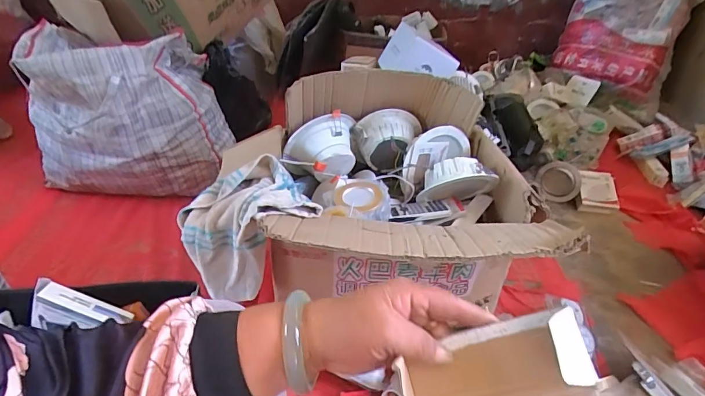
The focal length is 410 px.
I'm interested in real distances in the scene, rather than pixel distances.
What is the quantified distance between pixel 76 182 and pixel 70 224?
14.2 centimetres

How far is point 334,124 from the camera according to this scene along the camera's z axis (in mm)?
887

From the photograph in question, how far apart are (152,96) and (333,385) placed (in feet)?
2.787

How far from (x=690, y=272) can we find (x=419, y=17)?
1.192 meters

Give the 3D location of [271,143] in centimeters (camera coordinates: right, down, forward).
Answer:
(-18.2, -12.3, 92.5)

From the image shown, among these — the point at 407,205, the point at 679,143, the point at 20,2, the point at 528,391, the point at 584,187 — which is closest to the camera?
the point at 528,391

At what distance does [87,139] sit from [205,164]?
30.8cm

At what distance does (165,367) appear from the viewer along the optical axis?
0.289 meters

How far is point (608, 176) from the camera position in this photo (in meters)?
1.296

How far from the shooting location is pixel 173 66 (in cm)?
125.3

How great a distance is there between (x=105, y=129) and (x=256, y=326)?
99.5 centimetres

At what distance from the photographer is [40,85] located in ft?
3.319

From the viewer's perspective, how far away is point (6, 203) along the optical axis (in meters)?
1.360

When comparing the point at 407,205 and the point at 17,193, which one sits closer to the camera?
the point at 407,205

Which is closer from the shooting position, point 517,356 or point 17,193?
point 517,356

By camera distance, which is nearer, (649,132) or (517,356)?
(517,356)

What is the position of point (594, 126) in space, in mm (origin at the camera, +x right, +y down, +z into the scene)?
(816, -241, 1387)

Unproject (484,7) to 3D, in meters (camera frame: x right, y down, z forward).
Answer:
(0.554, -0.803, 1.729)

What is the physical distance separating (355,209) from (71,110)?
88.8 centimetres

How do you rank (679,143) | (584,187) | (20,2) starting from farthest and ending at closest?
(20,2)
(679,143)
(584,187)

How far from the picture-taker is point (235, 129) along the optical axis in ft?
5.428

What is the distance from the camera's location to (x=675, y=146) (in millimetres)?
1418

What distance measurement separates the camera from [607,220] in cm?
126.3
